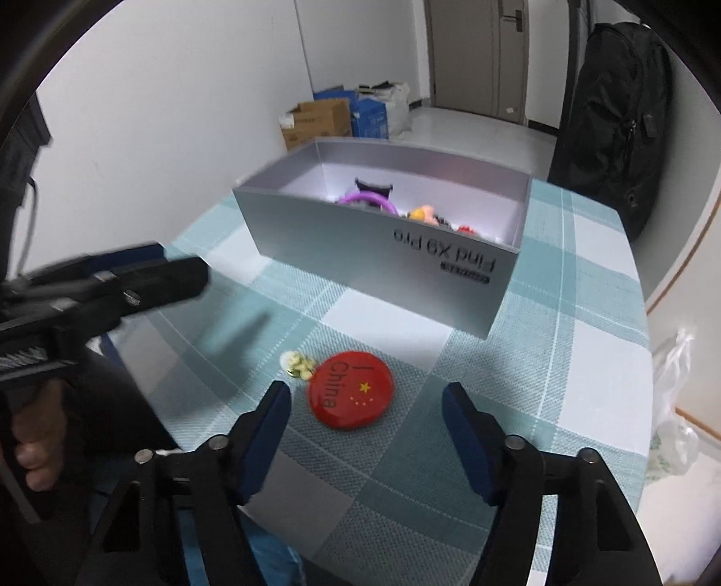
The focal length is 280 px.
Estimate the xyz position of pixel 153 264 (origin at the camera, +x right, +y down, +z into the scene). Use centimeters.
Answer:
(-8.4, -1.9, 8.3)

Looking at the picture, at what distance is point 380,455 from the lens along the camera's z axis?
0.371 feet

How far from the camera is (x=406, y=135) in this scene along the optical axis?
1.44 meters

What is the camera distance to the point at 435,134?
4.768 feet

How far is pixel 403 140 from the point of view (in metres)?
1.41

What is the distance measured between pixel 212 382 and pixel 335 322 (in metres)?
0.08

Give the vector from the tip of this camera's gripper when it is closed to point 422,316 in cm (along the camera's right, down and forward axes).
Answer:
(3.0, -3.4, 2.8)

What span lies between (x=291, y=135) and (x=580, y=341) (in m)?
1.22

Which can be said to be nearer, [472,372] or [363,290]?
[472,372]

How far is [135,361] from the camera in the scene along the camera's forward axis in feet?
0.51

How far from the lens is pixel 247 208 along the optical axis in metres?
0.17

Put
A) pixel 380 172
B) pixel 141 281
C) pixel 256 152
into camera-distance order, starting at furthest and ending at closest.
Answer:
pixel 256 152 → pixel 380 172 → pixel 141 281

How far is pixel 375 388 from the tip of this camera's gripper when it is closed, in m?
0.004

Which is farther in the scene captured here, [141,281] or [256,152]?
[256,152]

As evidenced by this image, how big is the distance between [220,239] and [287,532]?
0.24 m

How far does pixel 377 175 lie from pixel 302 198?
0.323 feet

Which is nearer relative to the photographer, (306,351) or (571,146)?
(306,351)

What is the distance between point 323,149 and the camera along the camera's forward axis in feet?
0.70

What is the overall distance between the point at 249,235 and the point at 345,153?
0.11 m

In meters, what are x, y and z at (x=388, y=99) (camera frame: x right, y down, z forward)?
(0.104, -1.115, 1.135)

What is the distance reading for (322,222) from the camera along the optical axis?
0.468ft

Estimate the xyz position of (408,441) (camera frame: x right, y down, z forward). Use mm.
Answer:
(18, 58, 116)

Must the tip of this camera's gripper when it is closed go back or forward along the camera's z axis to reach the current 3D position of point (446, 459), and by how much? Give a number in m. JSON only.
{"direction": "back", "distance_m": 0.021}

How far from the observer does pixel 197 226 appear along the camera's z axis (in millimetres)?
256

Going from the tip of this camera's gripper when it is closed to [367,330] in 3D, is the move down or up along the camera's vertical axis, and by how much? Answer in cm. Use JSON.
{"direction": "up", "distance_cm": 2.7}

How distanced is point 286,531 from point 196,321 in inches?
5.93

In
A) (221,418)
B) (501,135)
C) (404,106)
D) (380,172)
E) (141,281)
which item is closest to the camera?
(141,281)
